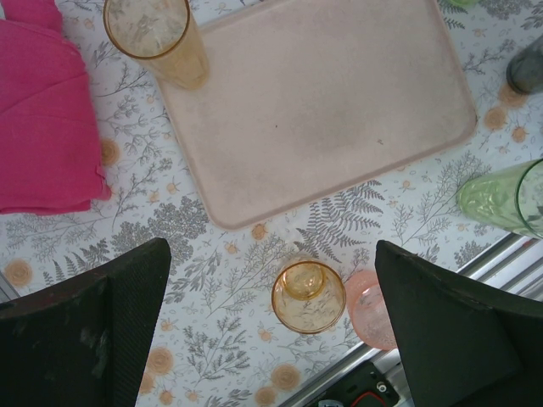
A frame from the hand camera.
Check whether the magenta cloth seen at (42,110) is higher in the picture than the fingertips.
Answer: yes
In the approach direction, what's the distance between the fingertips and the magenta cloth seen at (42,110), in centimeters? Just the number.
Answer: 25.0
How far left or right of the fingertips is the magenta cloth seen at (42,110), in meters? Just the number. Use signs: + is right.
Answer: -0.271
